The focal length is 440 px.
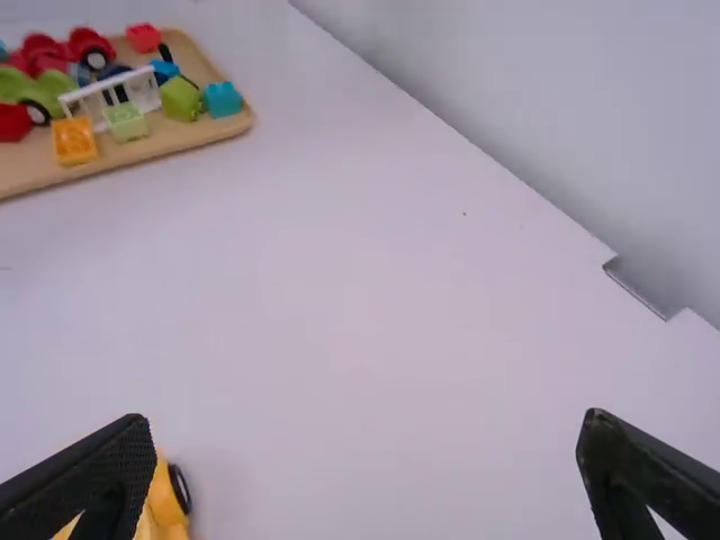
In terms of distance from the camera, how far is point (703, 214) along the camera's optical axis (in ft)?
1.131

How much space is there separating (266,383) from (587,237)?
1.029ft

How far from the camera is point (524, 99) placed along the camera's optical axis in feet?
1.444

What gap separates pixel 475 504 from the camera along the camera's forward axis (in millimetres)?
249

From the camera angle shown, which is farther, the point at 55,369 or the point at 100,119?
the point at 100,119

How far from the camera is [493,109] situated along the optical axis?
0.478m

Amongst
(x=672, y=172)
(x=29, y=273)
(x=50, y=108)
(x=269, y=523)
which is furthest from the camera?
(x=50, y=108)

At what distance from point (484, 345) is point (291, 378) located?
13.8 centimetres

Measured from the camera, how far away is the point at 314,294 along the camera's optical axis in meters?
0.337

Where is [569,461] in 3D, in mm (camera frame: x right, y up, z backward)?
(128, -115, -269)

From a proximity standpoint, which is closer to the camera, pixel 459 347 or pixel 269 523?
pixel 269 523

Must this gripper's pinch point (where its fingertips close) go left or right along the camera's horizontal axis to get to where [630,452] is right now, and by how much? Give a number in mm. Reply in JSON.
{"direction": "right", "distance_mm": 46}

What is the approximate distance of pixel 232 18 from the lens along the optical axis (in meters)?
0.653

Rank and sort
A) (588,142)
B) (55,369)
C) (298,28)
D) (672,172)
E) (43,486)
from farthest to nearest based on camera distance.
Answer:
(298,28) > (588,142) > (672,172) > (55,369) > (43,486)

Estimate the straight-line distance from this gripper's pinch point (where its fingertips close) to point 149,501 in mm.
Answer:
166

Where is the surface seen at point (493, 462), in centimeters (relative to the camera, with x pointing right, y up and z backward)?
(8.0, -11.4, -26.6)

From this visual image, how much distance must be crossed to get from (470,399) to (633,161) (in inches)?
10.04

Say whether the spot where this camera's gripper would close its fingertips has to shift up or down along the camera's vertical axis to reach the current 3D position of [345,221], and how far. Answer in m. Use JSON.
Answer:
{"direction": "up", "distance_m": 0.083}

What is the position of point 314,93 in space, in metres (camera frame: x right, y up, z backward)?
(-0.056, 0.218, -0.529)

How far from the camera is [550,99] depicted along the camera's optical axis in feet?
1.368

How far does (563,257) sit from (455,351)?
5.89 inches

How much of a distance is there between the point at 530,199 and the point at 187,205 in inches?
12.77

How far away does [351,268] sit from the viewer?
356mm

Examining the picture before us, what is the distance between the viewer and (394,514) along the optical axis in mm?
243

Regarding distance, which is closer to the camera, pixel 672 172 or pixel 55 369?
pixel 55 369

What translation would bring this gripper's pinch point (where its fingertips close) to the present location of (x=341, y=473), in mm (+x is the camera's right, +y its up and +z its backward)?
(-12, -80, -160)

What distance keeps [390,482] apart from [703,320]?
0.955ft
